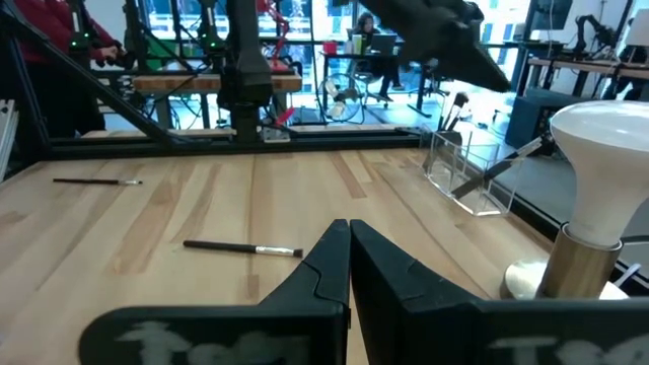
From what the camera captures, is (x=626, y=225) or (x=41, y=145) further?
(x=41, y=145)

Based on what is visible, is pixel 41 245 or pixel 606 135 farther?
pixel 41 245

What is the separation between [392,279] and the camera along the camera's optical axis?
67mm

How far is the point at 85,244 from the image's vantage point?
360 millimetres

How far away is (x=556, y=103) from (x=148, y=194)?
338.4 centimetres

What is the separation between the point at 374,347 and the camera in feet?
0.26

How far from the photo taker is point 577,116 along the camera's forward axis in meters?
0.23

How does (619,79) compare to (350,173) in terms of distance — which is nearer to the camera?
(350,173)

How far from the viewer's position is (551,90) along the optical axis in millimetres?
3193

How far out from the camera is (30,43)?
0.50m

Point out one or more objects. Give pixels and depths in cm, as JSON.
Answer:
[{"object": "workstation", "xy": [383, 45], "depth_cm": 367.9}]

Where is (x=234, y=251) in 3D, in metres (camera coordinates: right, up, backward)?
(-0.095, -0.077, -0.355)

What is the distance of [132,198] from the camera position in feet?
1.51

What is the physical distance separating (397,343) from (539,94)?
376.1 centimetres

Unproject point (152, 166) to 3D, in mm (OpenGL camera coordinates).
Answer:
(-293, 23, -567)

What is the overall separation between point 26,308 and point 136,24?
5.356ft

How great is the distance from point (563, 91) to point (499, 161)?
151.14 inches

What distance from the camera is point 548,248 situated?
369 millimetres
